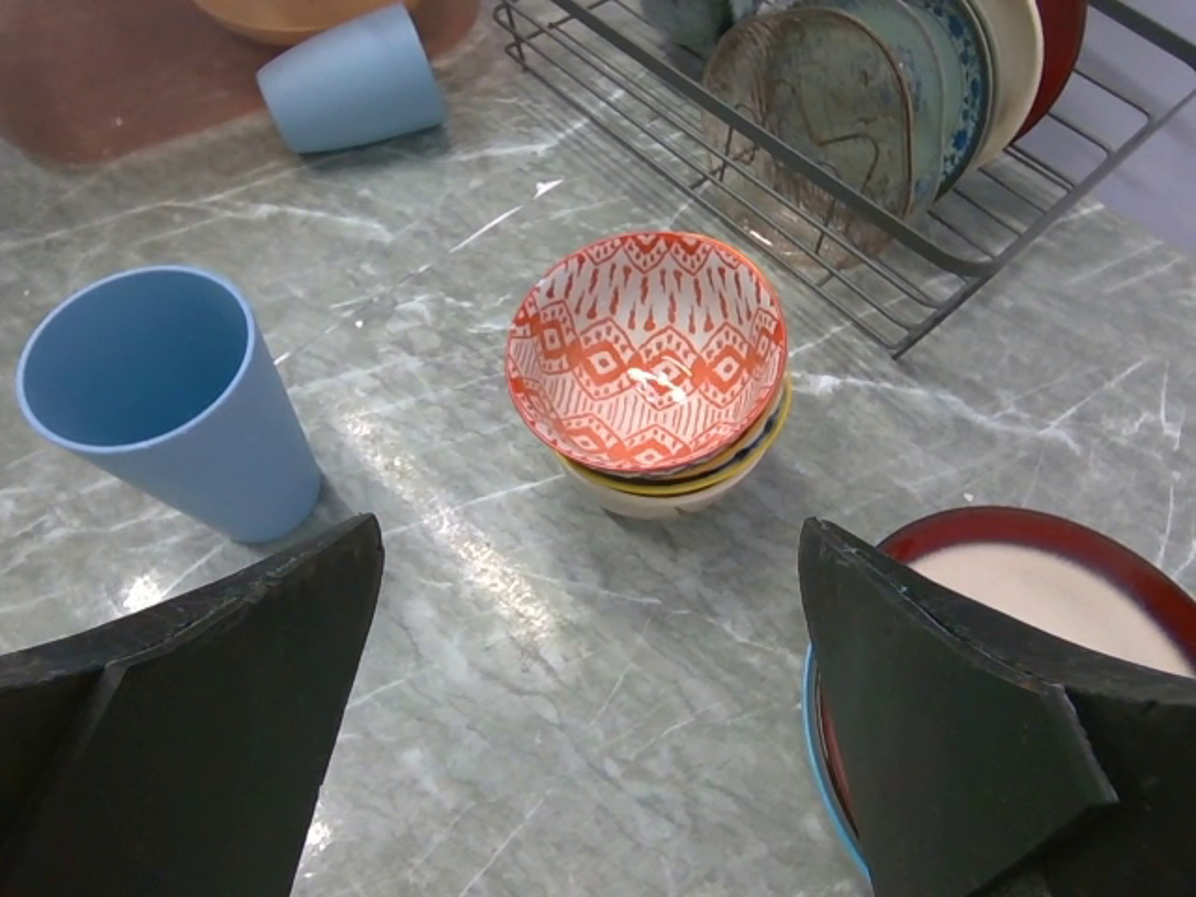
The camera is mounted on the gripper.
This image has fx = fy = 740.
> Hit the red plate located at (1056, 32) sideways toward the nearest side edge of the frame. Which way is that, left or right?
right
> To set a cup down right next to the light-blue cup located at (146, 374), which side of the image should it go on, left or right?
left
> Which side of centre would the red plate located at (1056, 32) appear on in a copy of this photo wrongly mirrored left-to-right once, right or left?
left
